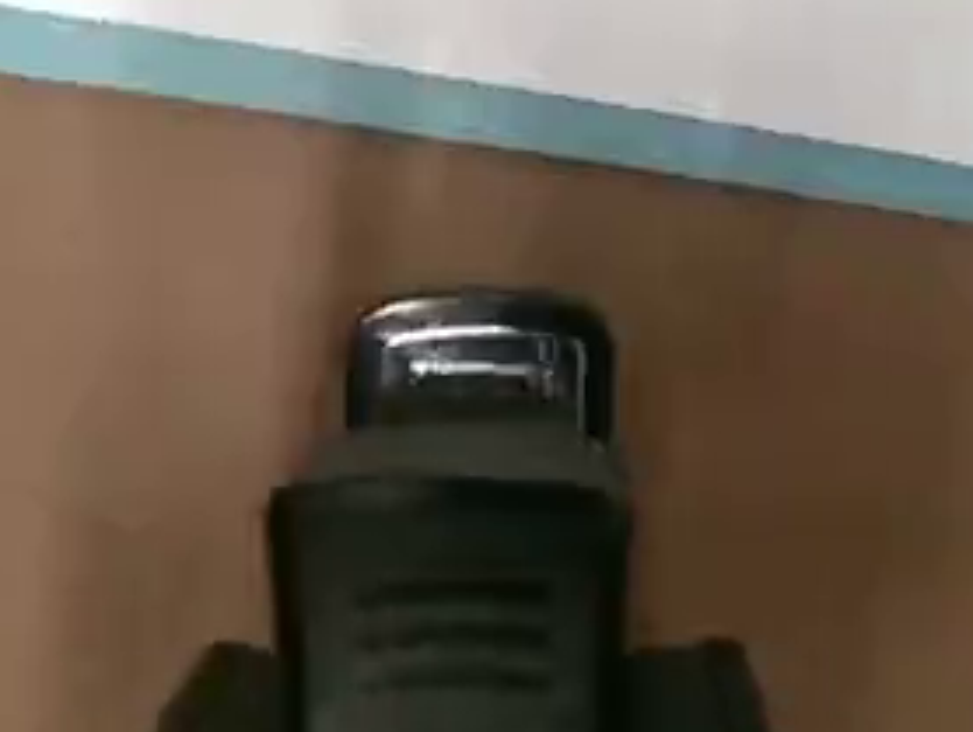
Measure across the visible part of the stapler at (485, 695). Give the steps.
Actual size ≈ 2.8 cm
Opposite edges: (288, 695), (614, 695)
Size in pixels = 614 - 288 = 326 px
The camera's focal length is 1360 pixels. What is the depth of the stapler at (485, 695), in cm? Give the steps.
Depth = focal length * actual size / size in pixels = 1360 * 2.8 / 326 = 11.7 cm
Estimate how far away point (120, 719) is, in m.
0.205
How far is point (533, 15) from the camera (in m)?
0.197
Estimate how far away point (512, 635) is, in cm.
11.6
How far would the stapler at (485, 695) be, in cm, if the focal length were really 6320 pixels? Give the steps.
Depth = focal length * actual size / size in pixels = 6320 * 2.8 / 326 = 54.3 cm
